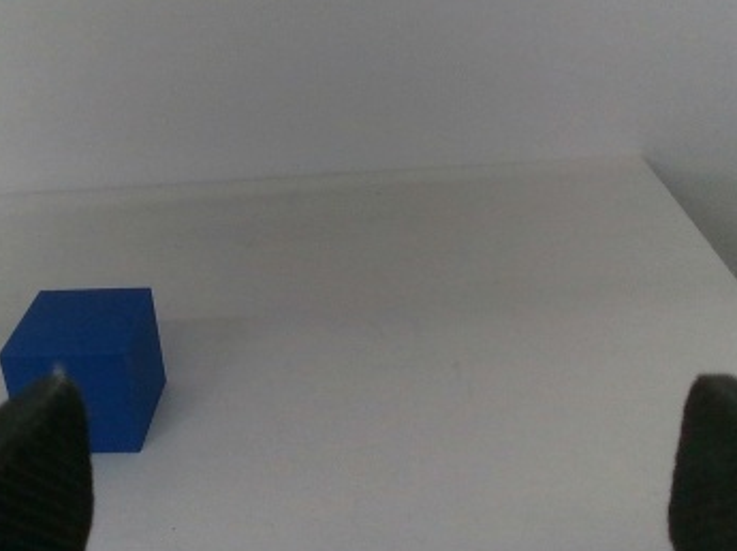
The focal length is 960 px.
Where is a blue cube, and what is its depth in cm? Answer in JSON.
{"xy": [86, 332], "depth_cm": 40.1}
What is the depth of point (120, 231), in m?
0.600
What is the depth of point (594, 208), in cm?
59.9
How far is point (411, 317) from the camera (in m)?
0.494
